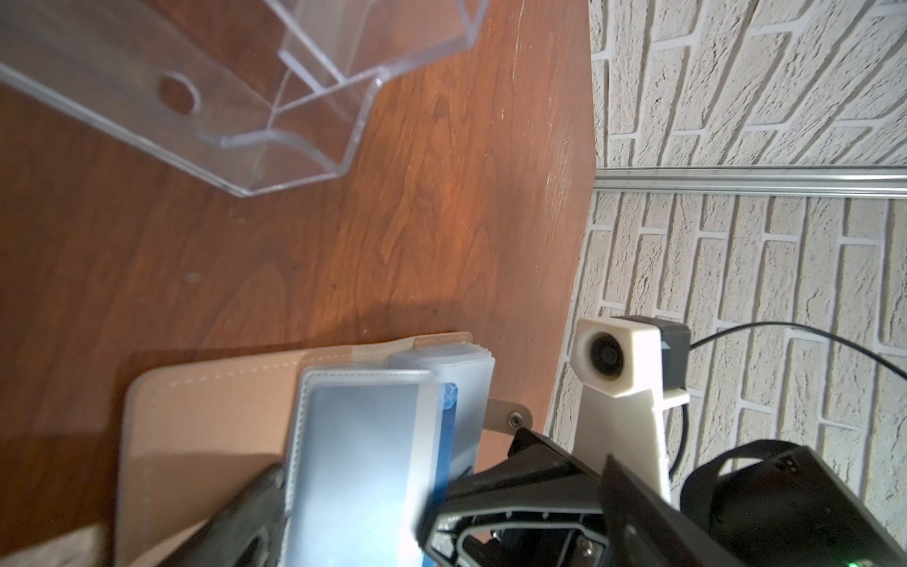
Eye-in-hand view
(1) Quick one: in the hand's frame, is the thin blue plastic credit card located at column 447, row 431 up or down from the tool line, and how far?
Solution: 2.2 cm down
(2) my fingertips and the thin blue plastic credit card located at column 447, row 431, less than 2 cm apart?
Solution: no
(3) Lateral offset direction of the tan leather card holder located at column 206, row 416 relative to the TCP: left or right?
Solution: left
